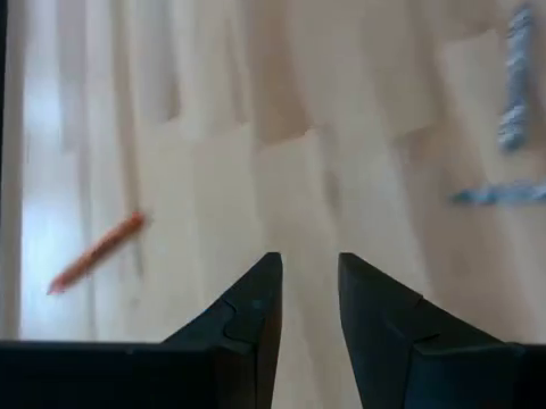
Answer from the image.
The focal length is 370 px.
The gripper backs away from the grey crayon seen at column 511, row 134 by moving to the left.
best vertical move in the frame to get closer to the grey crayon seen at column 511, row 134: up
